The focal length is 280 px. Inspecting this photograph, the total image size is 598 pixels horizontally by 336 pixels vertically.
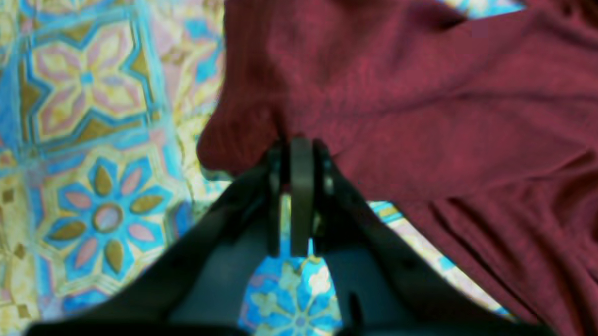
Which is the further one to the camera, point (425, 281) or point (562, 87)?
point (562, 87)

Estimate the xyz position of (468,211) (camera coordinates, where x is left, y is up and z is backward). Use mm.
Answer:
(-99, -25, -161)

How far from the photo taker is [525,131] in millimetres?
174

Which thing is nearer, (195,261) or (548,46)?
(195,261)

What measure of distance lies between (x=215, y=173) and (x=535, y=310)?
7.88 inches

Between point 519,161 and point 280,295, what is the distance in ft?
0.541

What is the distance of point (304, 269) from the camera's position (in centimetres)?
16.1

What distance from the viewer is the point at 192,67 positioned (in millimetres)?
184

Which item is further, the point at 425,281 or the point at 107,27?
the point at 107,27

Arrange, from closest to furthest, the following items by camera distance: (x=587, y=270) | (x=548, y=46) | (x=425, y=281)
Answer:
1. (x=425, y=281)
2. (x=587, y=270)
3. (x=548, y=46)

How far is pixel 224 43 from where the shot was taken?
0.620 ft

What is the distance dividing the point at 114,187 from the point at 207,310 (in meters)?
0.140

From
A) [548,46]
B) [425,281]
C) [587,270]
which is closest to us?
[425,281]

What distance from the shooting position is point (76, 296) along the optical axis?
0.507 ft

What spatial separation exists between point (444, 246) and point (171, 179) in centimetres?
16.8

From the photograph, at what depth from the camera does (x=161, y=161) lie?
172 mm

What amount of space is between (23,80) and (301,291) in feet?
0.742

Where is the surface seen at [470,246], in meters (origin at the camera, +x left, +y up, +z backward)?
(-0.098, -0.045, -0.158)

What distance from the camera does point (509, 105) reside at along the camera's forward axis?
0.178 meters

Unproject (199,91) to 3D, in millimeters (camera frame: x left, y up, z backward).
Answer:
(65, 50, -181)

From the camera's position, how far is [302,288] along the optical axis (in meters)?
0.159

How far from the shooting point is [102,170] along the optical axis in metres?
0.169

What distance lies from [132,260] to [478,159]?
0.704 ft
